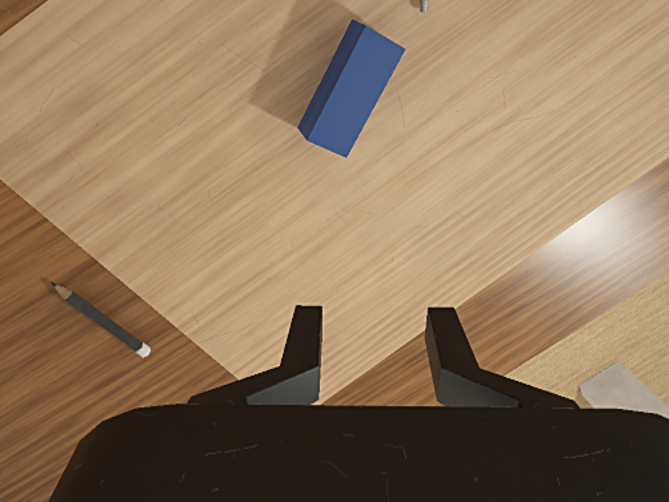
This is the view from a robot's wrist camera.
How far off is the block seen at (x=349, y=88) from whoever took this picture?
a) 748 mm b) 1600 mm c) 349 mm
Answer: c
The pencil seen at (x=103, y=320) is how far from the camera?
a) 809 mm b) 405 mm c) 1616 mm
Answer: b
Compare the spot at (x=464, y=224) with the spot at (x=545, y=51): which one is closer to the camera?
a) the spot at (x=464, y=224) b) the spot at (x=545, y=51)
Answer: b
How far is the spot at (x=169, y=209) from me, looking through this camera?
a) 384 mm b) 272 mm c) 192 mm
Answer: a
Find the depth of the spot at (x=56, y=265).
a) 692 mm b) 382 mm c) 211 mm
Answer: b
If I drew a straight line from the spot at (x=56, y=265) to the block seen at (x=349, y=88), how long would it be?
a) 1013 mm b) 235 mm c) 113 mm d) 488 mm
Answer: b
